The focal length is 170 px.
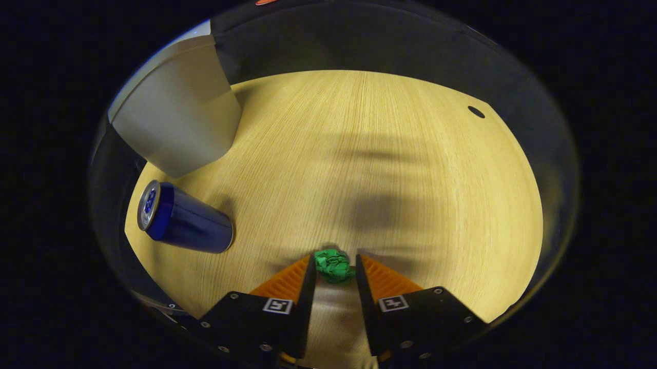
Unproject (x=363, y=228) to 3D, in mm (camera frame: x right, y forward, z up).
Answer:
(35, 166, -47)

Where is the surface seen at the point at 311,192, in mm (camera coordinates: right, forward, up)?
(-21, 191, -4)

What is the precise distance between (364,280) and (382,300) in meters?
0.033

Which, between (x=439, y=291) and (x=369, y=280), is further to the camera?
(x=369, y=280)

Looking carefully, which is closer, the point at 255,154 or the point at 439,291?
the point at 439,291

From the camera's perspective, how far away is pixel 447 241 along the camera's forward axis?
5.74 inches

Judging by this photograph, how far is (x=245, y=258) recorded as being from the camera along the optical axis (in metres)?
0.161

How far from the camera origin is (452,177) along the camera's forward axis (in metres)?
0.181

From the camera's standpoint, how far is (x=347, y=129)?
234 mm

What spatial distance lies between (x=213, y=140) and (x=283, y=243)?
0.212 metres

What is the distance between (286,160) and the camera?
0.217 meters

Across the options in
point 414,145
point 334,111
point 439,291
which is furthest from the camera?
point 334,111

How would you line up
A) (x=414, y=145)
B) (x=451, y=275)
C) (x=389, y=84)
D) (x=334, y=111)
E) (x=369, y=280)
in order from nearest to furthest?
(x=369, y=280) → (x=451, y=275) → (x=414, y=145) → (x=334, y=111) → (x=389, y=84)

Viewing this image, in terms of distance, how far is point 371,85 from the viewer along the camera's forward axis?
308mm

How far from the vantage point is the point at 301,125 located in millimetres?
248

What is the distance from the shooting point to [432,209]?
0.543 feet

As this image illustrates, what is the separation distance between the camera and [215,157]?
0.765ft

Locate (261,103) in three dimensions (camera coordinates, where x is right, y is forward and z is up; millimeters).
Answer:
(-153, 304, 219)

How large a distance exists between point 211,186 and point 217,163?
0.050m

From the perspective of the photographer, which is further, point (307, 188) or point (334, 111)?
point (334, 111)

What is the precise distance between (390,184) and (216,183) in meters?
0.251

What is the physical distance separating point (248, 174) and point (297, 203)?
0.093 metres

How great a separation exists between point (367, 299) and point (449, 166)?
8.52 inches
